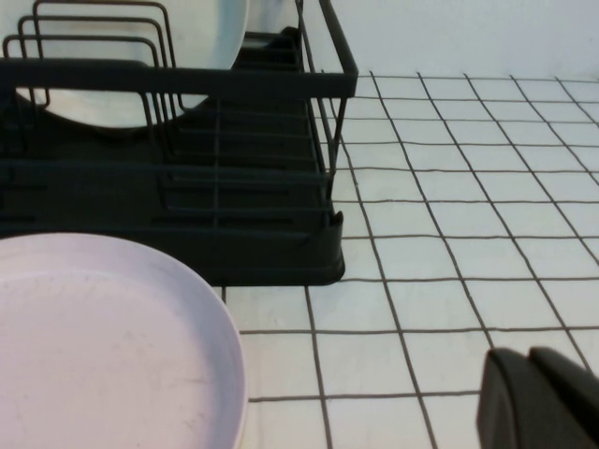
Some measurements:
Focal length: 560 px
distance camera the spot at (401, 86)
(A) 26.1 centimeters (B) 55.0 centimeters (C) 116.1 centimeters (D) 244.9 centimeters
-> (B) 55.0 centimeters
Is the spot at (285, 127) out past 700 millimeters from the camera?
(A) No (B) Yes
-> (A) No
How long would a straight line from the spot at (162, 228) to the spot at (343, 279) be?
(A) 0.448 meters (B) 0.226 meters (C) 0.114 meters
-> (C) 0.114 meters
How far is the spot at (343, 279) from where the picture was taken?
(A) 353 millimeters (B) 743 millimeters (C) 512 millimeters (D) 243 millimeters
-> (A) 353 millimeters
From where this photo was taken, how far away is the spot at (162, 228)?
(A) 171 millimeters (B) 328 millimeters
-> (B) 328 millimeters
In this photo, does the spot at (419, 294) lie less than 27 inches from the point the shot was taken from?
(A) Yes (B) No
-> (A) Yes
